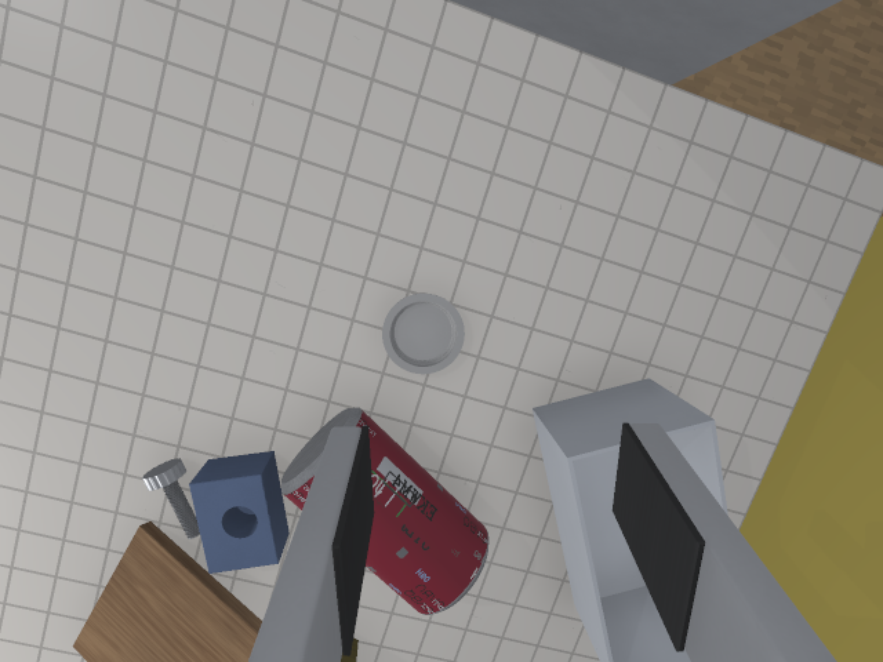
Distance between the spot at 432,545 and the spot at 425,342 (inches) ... 5
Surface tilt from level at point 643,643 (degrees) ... 90
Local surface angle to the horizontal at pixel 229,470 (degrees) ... 90
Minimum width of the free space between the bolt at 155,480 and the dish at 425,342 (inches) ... 6
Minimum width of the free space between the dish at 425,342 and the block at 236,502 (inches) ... 4
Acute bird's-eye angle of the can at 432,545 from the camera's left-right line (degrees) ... 47
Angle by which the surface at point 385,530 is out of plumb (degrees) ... 84
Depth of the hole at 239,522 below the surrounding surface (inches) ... 1
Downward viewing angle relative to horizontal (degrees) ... 78
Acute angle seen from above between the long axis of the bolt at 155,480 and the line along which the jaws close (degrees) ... 71
